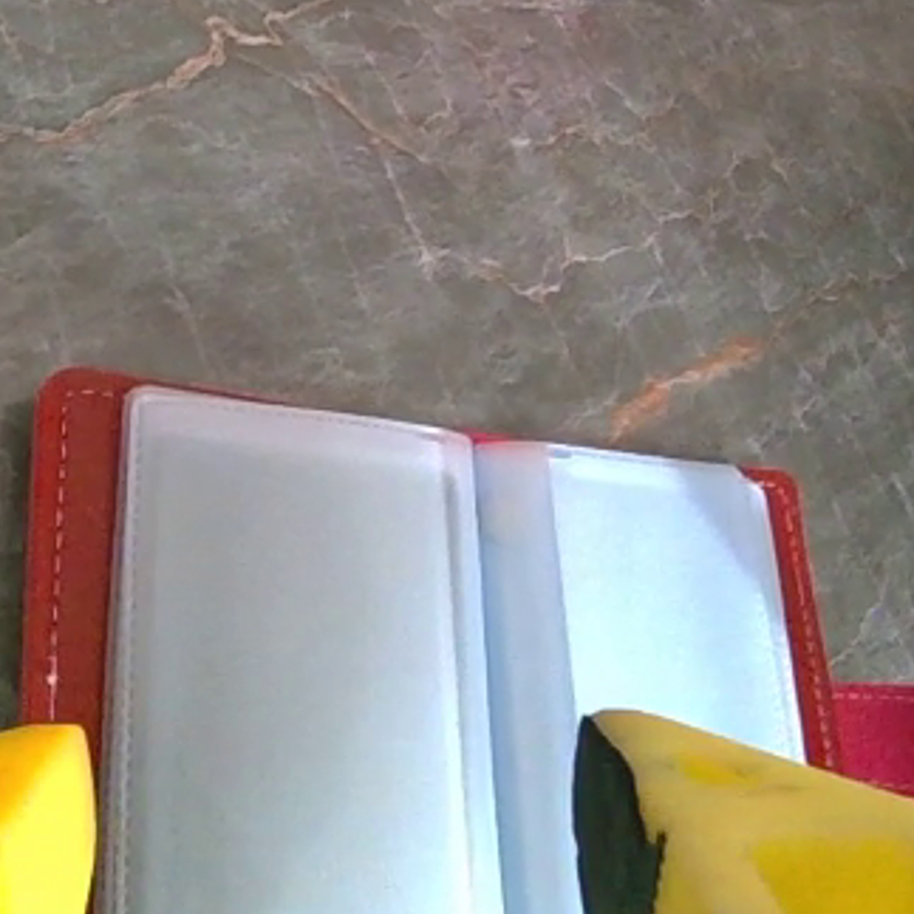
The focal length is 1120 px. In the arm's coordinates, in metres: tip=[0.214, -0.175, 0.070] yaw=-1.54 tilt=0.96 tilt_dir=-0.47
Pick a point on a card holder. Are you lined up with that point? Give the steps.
Card holder: at (298, 629)
Going straight down, the gripper lands at: (101, 774)
Offset right in the picture ≈ 0.028 m
Offset up in the picture ≈ 0.019 m
Picture right, in the arm's axes = (cos(yaw), sin(yaw)) = (cos(-1.54), sin(-1.54)) = (0.031, -1.000)
Picture up, in the arm's axes = (-sin(yaw), cos(yaw)) = (1.000, 0.031)
Move = offset right × picture right + offset up × picture up = 0.028 × (0.031, -1.000) + 0.019 × (1.000, 0.031) = (0.020, -0.027) m
Goal = tip + move = (0.214, -0.175) + (0.020, -0.027) = (0.234, -0.202) m
Length of the move = √(0.020² + (-0.027)²) = 0.034 m
Lined up (within 0.02 m)? 0.034 ≥ 0.02, so no
